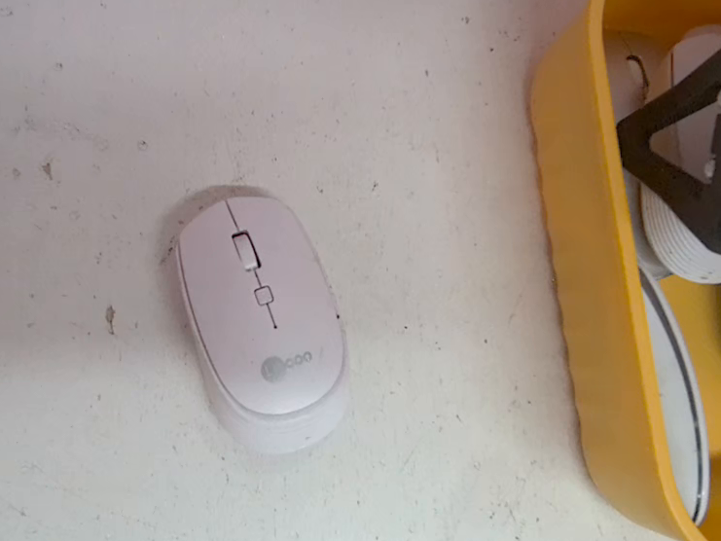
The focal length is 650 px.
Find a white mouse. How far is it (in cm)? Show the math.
Position in the image: (256, 292)
Opposite edges: (232, 198), (299, 449)
Span in the image = √((299 − 232)² + (449 − 198)²) = 260 px
Real span ≈ 9.8 cm
Depth = focal length × real span / span in the image = 650 × 9.8 / 260 = 24.5 cm
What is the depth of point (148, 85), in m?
0.281
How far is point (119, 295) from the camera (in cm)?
27.1
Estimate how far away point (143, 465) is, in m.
0.266
